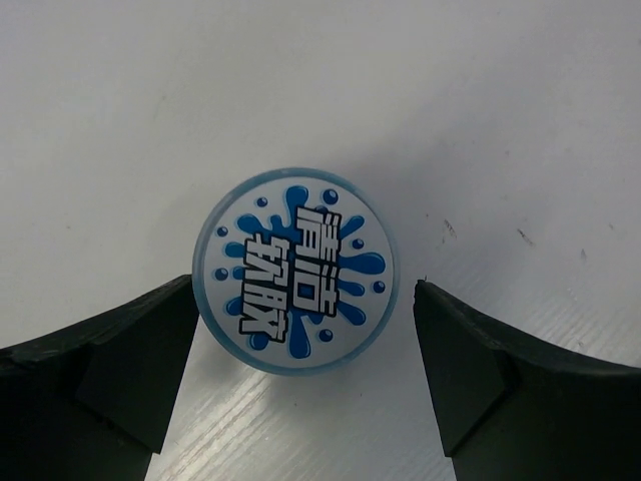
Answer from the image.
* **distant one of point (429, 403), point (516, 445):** Point (429, 403).
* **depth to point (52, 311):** 186 millimetres.
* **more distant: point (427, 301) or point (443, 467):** Point (443, 467).
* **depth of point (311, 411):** 179 millimetres.
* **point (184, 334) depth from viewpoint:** 136 millimetres.
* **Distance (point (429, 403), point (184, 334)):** 114 millimetres.
